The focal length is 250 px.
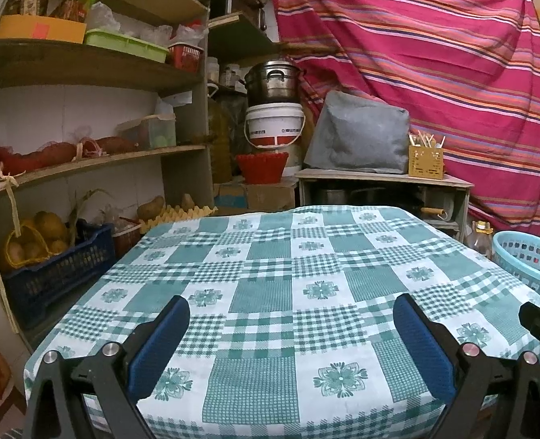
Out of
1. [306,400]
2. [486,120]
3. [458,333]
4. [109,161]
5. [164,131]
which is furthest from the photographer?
[486,120]

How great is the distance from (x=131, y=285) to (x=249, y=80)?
3.648 ft

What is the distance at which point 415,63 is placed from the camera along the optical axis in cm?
98.0

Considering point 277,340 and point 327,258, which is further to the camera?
point 327,258

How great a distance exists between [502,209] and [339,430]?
159.4cm

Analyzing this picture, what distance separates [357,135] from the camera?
97.8 cm

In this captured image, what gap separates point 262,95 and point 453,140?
1023 millimetres

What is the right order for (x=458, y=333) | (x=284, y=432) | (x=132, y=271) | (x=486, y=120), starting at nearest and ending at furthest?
(x=284, y=432) → (x=458, y=333) → (x=132, y=271) → (x=486, y=120)

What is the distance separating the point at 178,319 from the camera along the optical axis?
9.8 cm

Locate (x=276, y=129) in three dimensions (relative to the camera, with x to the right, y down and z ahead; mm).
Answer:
(24, -429, 1140)

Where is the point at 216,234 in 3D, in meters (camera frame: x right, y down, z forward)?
(-0.123, 0.034, 0.565)

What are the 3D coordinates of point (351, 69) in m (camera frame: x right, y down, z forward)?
(0.422, -0.821, 1.127)

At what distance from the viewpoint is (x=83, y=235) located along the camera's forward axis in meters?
0.608

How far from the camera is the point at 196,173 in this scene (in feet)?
3.278

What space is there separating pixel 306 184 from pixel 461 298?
84.6 cm

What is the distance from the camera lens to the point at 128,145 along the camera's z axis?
0.641 metres

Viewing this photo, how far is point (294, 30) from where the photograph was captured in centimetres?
116.5

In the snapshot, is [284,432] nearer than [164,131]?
Yes

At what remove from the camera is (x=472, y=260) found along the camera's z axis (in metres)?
0.322

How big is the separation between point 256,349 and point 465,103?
4.932 ft

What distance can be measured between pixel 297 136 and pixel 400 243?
86.6cm

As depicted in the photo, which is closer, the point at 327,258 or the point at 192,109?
the point at 327,258

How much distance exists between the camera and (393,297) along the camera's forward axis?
279mm
